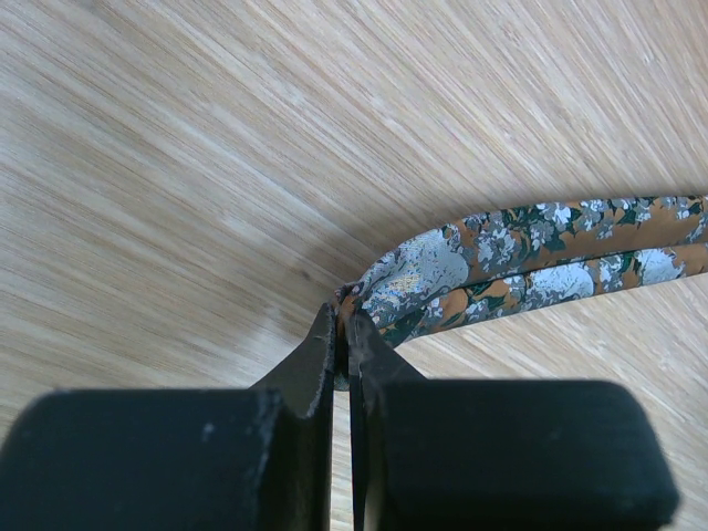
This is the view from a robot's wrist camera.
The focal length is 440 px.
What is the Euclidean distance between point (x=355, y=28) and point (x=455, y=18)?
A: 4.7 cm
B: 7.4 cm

A: 4.7 cm

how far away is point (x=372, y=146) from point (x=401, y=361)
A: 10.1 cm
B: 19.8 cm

A: 10.1 cm

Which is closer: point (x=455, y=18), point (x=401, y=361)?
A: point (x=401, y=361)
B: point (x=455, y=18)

A: point (x=401, y=361)

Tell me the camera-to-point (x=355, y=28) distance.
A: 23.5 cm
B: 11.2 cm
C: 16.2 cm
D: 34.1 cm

C: 16.2 cm

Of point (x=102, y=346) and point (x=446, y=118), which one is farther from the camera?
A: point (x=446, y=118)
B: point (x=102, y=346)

A: point (x=446, y=118)

